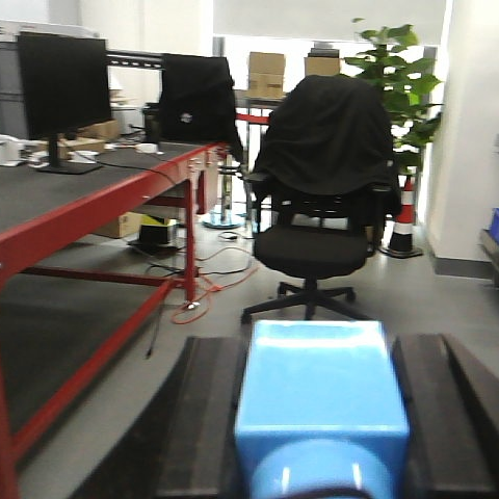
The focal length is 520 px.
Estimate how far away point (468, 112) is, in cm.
271.4
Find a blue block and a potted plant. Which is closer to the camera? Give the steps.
Blue block: pixel (322, 420), depth ~ 8.2 cm
Potted plant: pixel (403, 82), depth ~ 312.8 cm
Compare the depths: 8.2 < 312.8
Closer: blue block
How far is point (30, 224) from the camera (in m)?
1.281
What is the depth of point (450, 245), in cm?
293.0
